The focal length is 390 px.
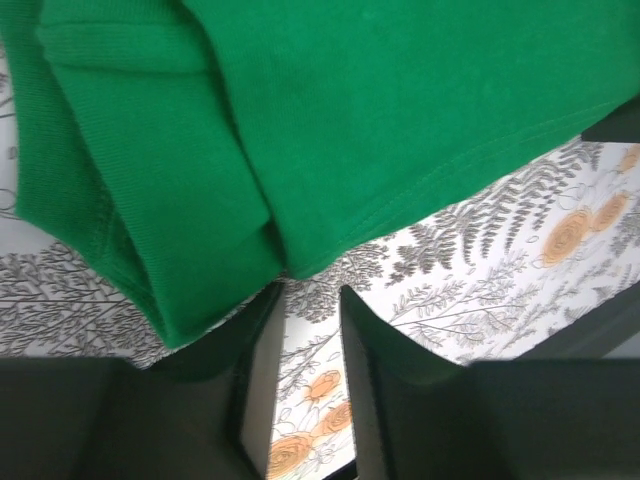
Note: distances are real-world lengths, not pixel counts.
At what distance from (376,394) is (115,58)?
79 mm

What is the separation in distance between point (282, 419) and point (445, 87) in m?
0.169

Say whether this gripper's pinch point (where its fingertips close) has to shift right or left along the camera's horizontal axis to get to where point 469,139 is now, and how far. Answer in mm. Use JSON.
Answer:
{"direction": "right", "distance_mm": 55}

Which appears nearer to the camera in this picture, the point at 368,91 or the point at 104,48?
the point at 104,48

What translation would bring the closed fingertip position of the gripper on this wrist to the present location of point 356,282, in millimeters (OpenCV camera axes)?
(21, -1, 21)

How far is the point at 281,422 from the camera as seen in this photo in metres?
0.201

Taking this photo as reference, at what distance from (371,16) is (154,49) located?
5.2 centimetres

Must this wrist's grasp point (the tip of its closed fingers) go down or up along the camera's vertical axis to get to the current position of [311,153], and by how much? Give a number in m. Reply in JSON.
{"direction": "up", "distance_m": 0.042}

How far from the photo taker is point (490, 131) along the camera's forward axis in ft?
0.445

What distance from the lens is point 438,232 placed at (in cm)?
17.9

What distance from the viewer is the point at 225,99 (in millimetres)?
90

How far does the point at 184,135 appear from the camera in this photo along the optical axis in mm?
89

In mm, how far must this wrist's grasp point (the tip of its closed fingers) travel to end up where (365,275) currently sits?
33

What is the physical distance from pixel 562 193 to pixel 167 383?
0.232m

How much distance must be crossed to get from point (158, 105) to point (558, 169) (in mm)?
196

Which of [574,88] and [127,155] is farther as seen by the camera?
[574,88]

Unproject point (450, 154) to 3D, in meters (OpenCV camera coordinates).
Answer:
(0.047, -0.030, 0.132)

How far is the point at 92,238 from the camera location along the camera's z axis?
0.101 metres

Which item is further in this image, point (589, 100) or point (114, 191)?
point (589, 100)

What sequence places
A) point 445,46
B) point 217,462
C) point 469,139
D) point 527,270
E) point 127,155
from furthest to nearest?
point 527,270, point 469,139, point 445,46, point 127,155, point 217,462

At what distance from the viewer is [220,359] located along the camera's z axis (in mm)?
77

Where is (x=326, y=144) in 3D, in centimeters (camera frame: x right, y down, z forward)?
(0.4, -2.7, 10.6)

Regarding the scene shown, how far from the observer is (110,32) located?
0.244 ft

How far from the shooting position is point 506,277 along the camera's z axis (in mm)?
231

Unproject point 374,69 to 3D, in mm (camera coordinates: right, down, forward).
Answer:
(16, -46, 102)

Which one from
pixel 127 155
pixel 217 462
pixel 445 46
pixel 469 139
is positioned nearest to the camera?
pixel 217 462

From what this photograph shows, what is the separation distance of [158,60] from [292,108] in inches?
1.24
